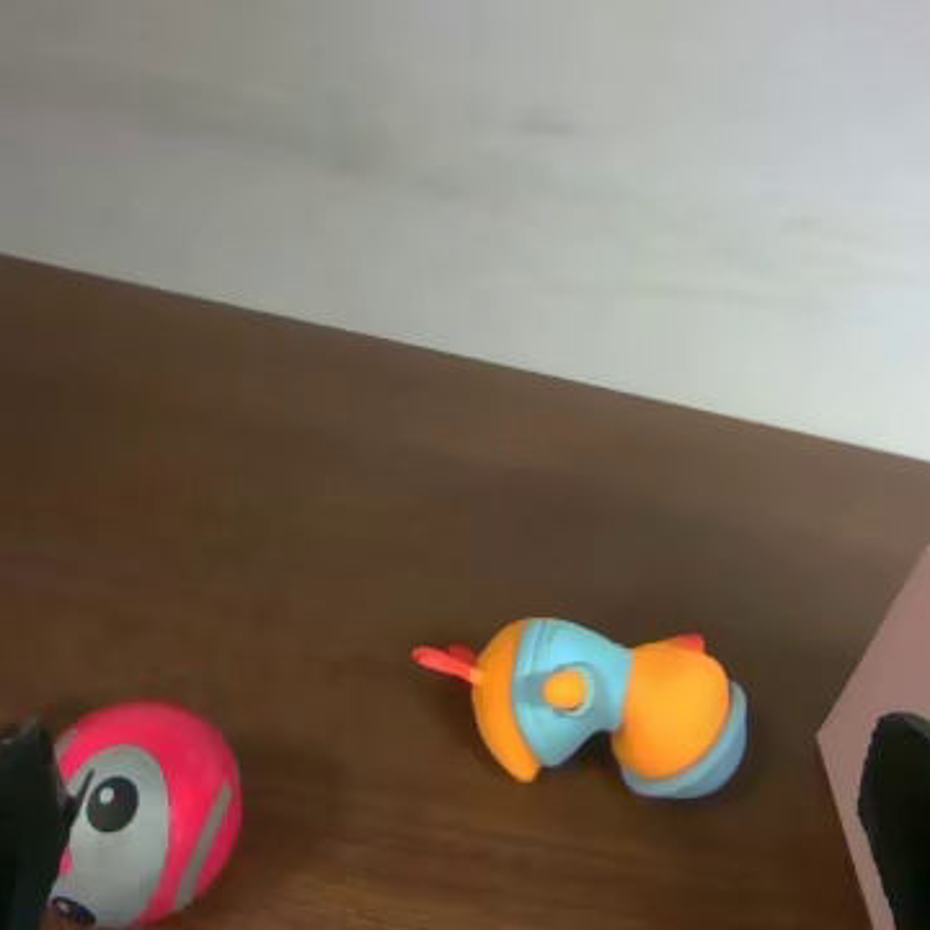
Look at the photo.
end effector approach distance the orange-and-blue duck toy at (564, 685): 0.15 m
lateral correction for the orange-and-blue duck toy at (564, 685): right
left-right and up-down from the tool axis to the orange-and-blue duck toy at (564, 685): 0.03 m to the right / 0.12 m down
